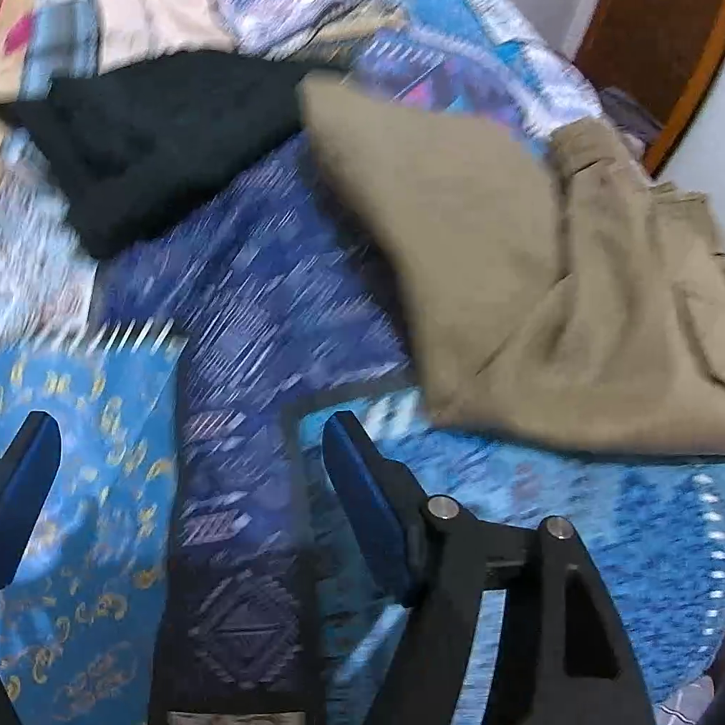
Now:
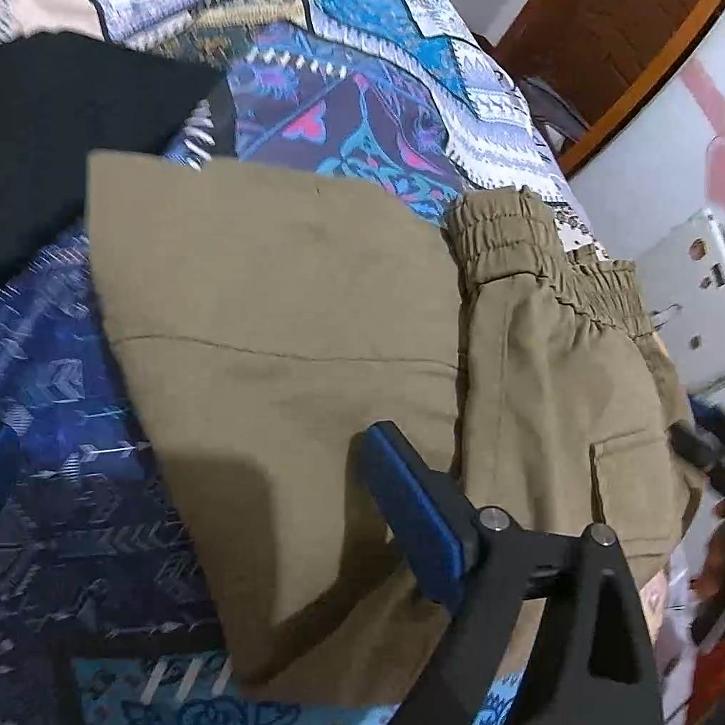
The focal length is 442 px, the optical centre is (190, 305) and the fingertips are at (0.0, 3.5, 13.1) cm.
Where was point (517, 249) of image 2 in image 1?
[596, 148]
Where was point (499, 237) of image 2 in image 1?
[583, 145]
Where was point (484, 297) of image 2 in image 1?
[576, 182]
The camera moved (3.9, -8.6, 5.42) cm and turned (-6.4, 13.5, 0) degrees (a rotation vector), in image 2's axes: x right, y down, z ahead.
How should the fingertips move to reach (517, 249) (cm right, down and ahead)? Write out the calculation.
Match in image 1: (596, 148)
Lens distortion: too large to triangulate
Depth ≈ 13.8 cm
Right of the camera ≈ 12.9 cm
Down from the camera ≈ -2.2 cm
Offset = (right, down, depth) − fingertips = (12.9, -2.2, 13.8) − (0.0, 3.5, 13.1) = (12.9, -5.7, 0.7) cm
Would closing now pinch that exact spot? no
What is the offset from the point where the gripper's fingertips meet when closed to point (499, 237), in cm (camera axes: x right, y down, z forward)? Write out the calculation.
Match in image 1: (583, 145)
Lens distortion: too large to triangulate
Depth ≈ 14.3 cm
Right of the camera ≈ 12.3 cm
Down from the camera ≈ -2.7 cm
Offset = (right, down, depth) − fingertips = (12.3, -2.7, 14.3) − (0.0, 3.5, 13.1) = (12.3, -6.2, 1.2) cm
Would closing now pinch that exact spot? no
